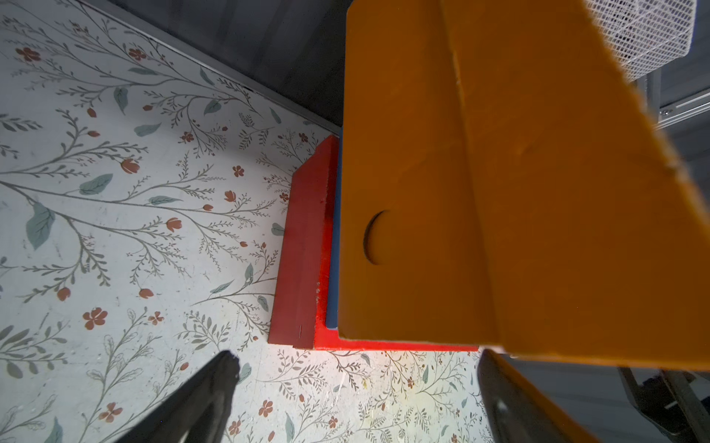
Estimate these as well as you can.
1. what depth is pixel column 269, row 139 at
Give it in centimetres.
41.0 centimetres, roughly.
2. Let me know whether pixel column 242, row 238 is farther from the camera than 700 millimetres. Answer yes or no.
no
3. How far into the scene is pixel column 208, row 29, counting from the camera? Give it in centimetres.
Its depth is about 37.2 centimetres.
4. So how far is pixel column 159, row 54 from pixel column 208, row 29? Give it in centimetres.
approx 8.4 centimetres
